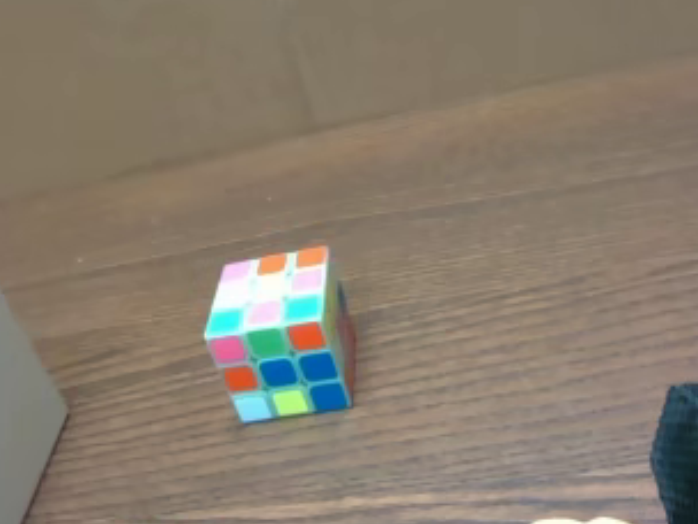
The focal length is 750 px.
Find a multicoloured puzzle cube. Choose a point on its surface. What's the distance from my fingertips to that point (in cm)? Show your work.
Where the fingertips would meet: at (290, 427), depth ≈ 9.5 cm
Multicoloured puzzle cube: at (281, 329), depth ≈ 33.1 cm
Forward = object depth - fingertip depth = 33.1 - 9.5 = 23.6 cm
Right of the fingertips ≈ -0.5 cm
Down from the fingertips ≈ 4.3 cm
Total distance = sqrt(forward^2 + right^2 + down^2) = sqrt(23.6^2 + (-0.5)^2 + 4.3^2) = 24.0 cm
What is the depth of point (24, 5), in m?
0.620
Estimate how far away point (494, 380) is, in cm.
33.8
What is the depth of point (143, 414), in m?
0.386
